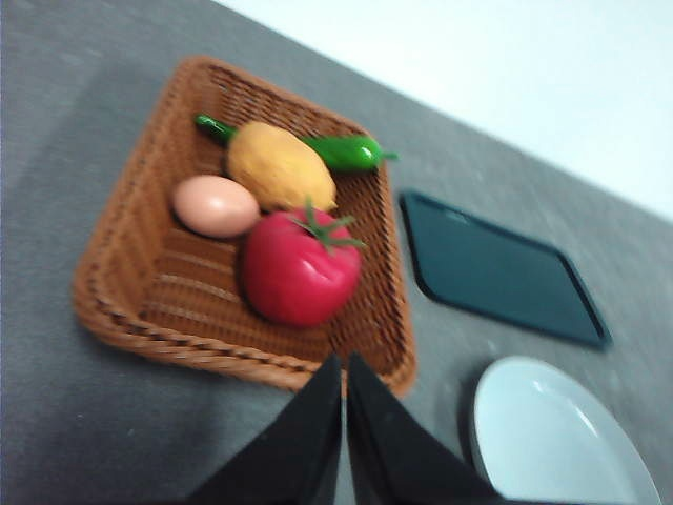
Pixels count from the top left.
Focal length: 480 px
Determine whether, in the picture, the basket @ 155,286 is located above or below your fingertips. In the picture, the basket @ 155,286 is above the fingertips.
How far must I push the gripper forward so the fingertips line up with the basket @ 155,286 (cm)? It's 17.2 centimeters.
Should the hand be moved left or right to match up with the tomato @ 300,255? Looks like left.
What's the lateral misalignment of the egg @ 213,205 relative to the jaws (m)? 0.090 meters to the left.
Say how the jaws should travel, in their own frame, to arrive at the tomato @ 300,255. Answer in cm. In gripper coordinates, the offset from the fingertips to the tomato @ 300,255 is 2.8 centimeters to the left, 3.0 centimeters down and 16.2 centimeters forward.
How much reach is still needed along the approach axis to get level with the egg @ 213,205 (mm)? About 211 millimeters.
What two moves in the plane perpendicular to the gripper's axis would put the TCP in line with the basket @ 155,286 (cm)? The gripper should go 12.1 centimeters to the left and 5.5 centimeters down.
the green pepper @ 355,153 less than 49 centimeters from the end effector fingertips Yes
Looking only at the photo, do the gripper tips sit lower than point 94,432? No.
